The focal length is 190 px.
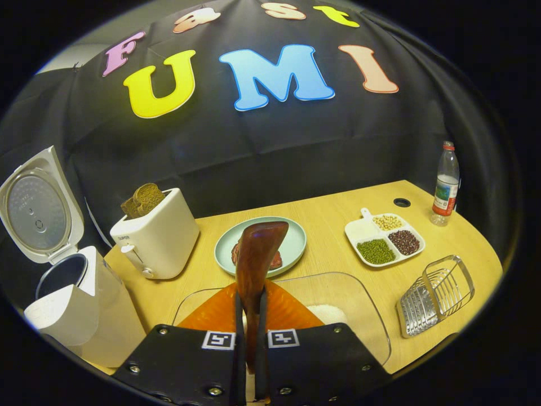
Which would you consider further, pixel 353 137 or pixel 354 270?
pixel 353 137

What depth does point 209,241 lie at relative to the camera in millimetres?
472

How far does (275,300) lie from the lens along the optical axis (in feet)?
0.336

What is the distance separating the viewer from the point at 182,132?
523 mm

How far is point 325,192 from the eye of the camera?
25.46 inches

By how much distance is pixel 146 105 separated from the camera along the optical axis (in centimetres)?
45.4

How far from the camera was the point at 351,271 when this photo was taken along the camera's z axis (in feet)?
0.953

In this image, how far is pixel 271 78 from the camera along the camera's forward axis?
46.5 centimetres

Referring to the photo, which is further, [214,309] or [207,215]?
[207,215]

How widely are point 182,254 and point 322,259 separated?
0.313 meters

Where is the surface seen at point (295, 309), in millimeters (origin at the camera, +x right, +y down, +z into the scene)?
(17, 73, 92)

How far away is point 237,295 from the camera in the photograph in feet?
0.355

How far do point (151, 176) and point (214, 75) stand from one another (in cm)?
47.9

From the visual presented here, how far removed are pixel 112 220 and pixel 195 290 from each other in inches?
25.47

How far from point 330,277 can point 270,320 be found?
0.249m

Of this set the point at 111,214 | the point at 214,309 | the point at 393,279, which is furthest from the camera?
the point at 111,214

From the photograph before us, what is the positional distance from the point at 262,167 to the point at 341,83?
46.0 centimetres

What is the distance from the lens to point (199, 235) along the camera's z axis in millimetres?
516

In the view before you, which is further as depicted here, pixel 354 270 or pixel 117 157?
pixel 117 157

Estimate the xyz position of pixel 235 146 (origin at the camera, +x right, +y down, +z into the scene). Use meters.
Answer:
(-0.110, -0.212, 0.563)

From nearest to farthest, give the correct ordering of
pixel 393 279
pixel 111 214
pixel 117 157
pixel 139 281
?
pixel 393 279, pixel 139 281, pixel 117 157, pixel 111 214

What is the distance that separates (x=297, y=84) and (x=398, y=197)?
20.63 inches

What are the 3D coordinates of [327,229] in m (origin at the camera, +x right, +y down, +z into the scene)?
(0.141, 0.072, 0.431)
